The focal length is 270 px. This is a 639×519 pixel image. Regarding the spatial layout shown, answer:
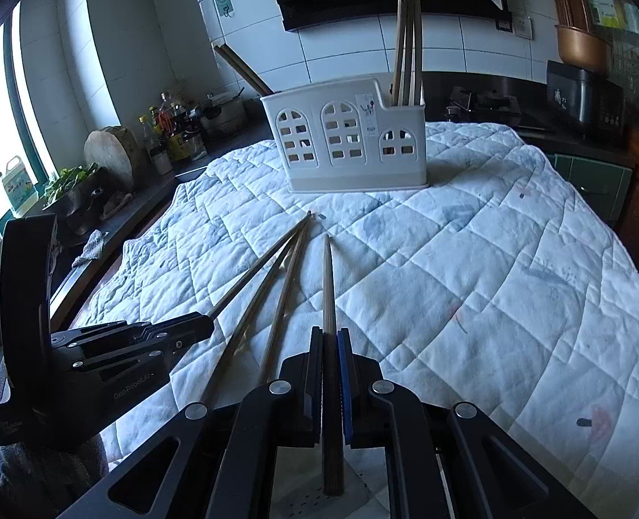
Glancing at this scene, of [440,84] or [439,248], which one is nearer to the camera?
[439,248]

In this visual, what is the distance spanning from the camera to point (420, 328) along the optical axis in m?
0.176

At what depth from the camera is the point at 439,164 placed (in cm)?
36.0

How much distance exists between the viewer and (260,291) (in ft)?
0.766

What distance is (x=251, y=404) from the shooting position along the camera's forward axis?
65mm

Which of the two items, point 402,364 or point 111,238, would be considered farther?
point 111,238

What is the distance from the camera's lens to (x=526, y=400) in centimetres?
11.3

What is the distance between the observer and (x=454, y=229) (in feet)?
0.804

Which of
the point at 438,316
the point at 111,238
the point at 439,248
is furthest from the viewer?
the point at 111,238

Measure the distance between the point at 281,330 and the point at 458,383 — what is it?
5.22 inches

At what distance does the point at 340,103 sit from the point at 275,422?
0.301 meters

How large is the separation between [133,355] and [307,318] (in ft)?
0.424

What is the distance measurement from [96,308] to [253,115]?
1.068 meters

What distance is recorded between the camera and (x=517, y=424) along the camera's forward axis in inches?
4.11

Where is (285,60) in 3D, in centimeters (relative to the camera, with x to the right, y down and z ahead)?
(-14.7, -85.0, 91.5)

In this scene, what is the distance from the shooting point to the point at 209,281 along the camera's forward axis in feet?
0.881

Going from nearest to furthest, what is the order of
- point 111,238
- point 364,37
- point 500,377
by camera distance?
point 500,377
point 111,238
point 364,37

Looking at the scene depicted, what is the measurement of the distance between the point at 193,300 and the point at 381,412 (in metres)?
0.236

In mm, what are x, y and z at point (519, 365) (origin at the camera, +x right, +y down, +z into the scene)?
(131, 69, 132)

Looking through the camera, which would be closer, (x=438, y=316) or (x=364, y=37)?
(x=438, y=316)

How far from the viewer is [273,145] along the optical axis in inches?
23.89

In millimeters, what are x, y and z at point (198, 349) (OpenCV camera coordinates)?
(-103, 76, 204)

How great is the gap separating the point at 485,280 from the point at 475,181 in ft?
0.601
